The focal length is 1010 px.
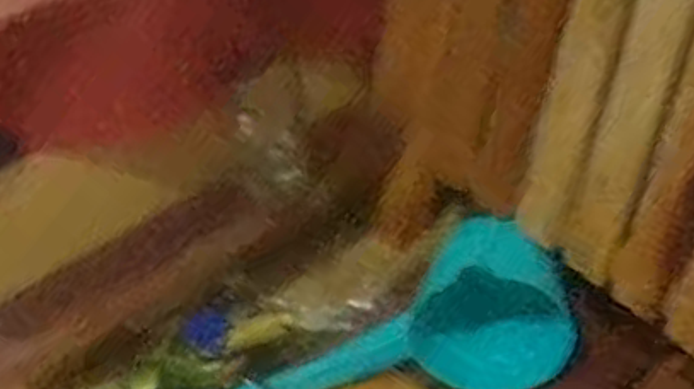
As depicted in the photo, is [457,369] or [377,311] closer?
[457,369]

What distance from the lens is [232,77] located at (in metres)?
0.85

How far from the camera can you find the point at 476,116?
0.82m

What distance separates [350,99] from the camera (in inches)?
33.83

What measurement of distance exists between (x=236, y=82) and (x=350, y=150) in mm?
114

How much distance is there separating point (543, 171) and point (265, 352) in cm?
27.0

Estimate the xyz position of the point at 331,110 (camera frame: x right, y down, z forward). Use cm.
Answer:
(-1.3, -7.1, 86.3)

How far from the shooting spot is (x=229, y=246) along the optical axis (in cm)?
88.0

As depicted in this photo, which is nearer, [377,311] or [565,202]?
[565,202]

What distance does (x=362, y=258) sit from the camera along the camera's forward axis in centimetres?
91.7

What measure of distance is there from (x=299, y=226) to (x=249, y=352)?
5.01 inches

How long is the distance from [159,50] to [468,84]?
0.822ft

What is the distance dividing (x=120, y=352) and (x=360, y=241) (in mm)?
240

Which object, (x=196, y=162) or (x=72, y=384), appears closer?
(x=72, y=384)

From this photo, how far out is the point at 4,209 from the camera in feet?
2.70

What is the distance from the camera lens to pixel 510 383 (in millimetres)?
789

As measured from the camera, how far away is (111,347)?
0.81 meters

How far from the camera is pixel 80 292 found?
81.0cm

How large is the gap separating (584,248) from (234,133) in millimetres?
306

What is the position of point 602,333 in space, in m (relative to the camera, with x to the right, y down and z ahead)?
(0.194, 0.105, 0.758)

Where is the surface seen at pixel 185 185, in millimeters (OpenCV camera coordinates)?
(-138, -8, 863)
